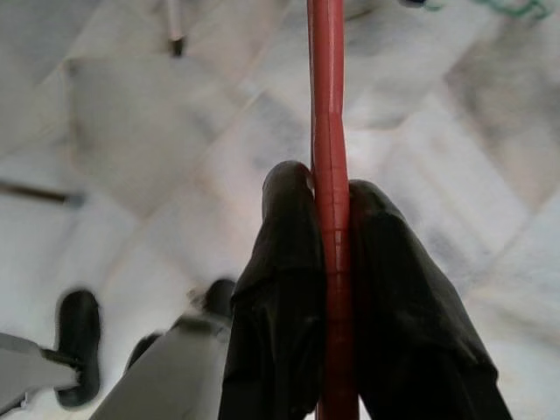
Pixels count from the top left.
[INFO] the point at x=284, y=145 to the point at x=369, y=36 straight line (millimetres): 281
[INFO] the point at x=26, y=348 depth (millimetres): 459
[INFO] camera depth of the point at x=136, y=264 (millimetres): 610
[INFO] closer to viewer the point at x=369, y=36 vs the point at x=85, y=360: point at x=85, y=360
[INFO] the point at x=488, y=276 depth (from camera) (millimetres): 659
[INFO] the point at x=284, y=145 z distance from camera (millimetres): 649
